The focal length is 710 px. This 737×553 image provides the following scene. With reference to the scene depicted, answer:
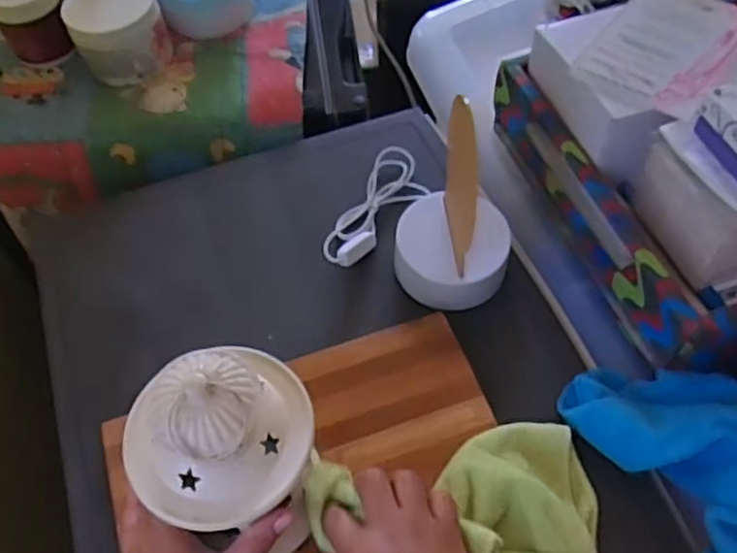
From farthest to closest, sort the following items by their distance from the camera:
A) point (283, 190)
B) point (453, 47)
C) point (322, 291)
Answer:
point (453, 47)
point (283, 190)
point (322, 291)

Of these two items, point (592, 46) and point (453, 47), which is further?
point (453, 47)

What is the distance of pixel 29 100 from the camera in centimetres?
72.3

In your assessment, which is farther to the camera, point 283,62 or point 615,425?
point 283,62

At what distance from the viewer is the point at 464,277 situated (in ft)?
1.849

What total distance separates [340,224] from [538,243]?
184mm

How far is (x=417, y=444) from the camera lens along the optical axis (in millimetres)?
511

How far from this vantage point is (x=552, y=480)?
19.57 inches

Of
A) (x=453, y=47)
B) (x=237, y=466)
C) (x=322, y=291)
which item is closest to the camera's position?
(x=237, y=466)

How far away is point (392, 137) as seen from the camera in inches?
27.20

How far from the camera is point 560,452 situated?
50.1 centimetres

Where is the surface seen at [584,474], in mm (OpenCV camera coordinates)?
(154, 141, 504)

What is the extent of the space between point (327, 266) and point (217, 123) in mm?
199

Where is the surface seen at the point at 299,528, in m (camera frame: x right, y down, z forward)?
(-0.046, 0.168, 0.473)

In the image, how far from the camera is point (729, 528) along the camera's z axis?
45.4 cm

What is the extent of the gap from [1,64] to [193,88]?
21.6 centimetres

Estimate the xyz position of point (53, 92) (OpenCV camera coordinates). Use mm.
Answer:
(-326, -190, 733)

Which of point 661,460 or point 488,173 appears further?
point 488,173

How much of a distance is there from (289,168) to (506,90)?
8.52 inches

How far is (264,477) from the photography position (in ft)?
1.281

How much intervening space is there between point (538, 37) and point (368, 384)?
32.2cm

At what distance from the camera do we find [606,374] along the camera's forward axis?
1.856 feet

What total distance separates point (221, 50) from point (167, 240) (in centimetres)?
22.8
